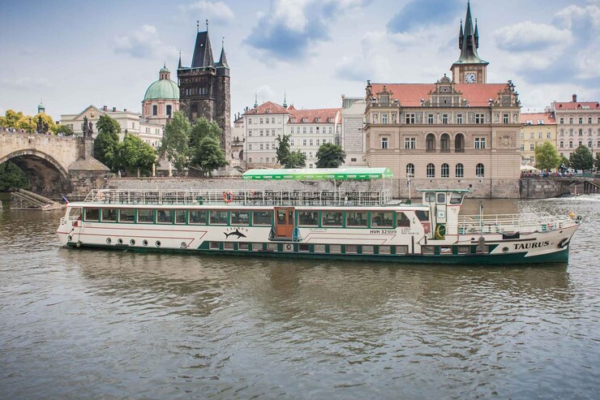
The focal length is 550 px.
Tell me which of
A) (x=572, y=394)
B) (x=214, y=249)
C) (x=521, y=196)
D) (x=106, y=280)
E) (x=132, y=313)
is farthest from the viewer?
(x=521, y=196)

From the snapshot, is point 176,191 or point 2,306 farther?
point 176,191

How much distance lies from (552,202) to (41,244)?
5731 cm

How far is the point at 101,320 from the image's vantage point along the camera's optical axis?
18111 mm

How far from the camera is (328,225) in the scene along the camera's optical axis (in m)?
27.3

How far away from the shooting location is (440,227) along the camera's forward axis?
2595 centimetres

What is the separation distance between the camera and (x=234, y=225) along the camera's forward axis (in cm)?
2867

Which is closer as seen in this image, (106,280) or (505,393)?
(505,393)

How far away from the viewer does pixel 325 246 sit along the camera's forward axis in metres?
27.2

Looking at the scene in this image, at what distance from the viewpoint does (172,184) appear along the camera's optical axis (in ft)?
223

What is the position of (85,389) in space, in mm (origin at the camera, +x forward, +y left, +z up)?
(13149, 5095, -4488)

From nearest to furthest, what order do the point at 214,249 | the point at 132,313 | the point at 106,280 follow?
the point at 132,313 → the point at 106,280 → the point at 214,249

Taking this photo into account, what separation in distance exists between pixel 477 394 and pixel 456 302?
24.1 feet

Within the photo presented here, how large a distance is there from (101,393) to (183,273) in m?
12.2

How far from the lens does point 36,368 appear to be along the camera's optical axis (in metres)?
14.3

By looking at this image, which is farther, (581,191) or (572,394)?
(581,191)

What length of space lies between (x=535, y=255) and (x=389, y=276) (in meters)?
7.33

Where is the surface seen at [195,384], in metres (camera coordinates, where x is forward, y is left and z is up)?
(13.33, 2.51, -4.44)

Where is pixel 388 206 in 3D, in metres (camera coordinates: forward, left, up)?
(26.79, -4.34, -0.32)

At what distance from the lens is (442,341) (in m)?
15.9

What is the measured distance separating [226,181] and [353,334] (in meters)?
53.0

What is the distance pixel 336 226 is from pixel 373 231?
1.87 metres

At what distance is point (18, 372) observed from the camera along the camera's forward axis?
1415 centimetres
